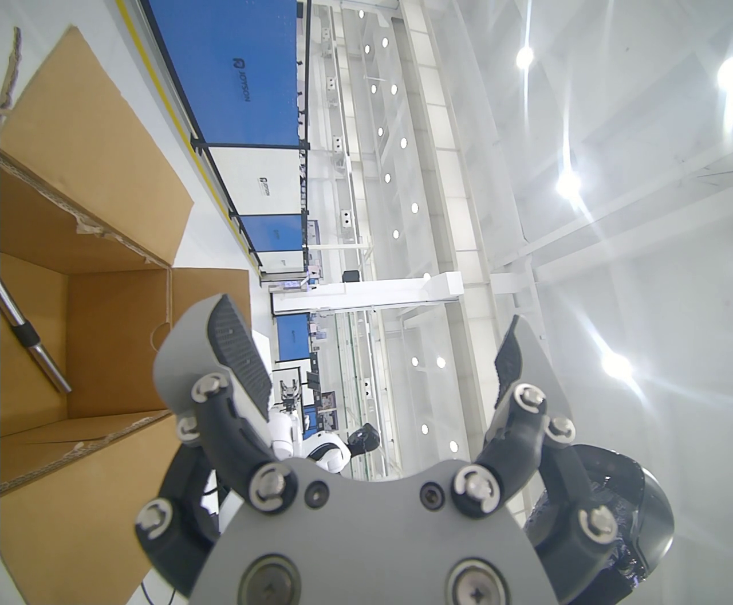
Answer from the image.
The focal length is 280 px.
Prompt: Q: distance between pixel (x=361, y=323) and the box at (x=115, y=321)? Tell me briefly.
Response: Going straight from pixel (x=361, y=323) to the box at (x=115, y=321) covers 7.26 m.

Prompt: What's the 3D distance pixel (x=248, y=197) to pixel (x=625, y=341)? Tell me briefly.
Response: The straight-line distance between pixel (x=248, y=197) and pixel (x=625, y=341) is 5.26 m.

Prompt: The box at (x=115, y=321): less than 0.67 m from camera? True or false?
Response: true

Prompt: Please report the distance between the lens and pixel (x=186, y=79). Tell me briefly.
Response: The distance between the lens and pixel (x=186, y=79) is 1.99 m.

